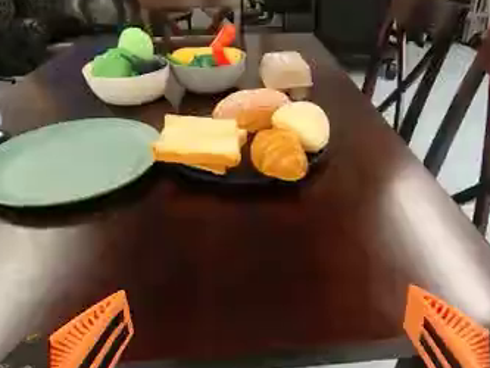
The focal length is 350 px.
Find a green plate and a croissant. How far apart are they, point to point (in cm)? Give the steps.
Green plate: pixel (68, 162), depth: about 51.5 cm
Croissant: pixel (277, 152), depth: about 45.1 cm
Gap across the image: about 30.6 cm
Depth gap = 51.5 - 45.1 = 6.4 cm
Distance = sqrt(gap across the image^2 + depth gap^2) = sqrt(30.6^2 + 6.4^2) = 31.3 cm
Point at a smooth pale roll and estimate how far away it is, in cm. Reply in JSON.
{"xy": [303, 118], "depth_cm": 52.4}
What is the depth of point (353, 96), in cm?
73.8
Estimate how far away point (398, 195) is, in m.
0.45
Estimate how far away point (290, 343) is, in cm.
29.1
